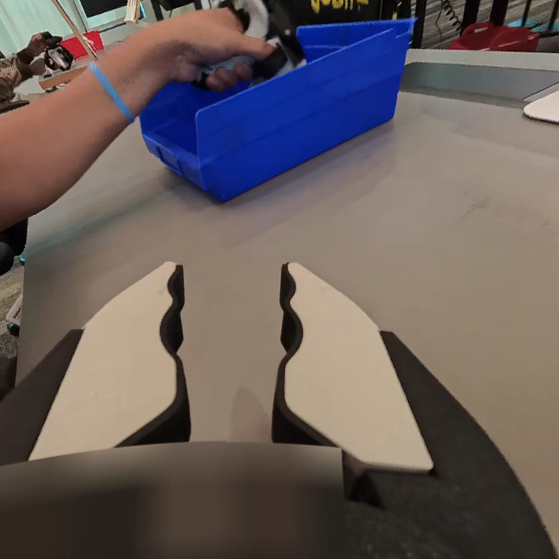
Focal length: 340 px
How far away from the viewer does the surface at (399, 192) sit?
Roughly 0.349 metres from the viewpoint.
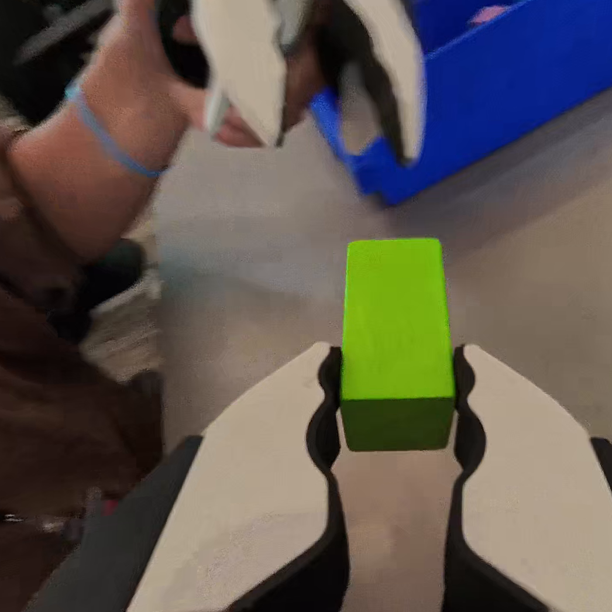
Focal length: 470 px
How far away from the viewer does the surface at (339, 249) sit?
Roughly 0.427 metres from the viewpoint.
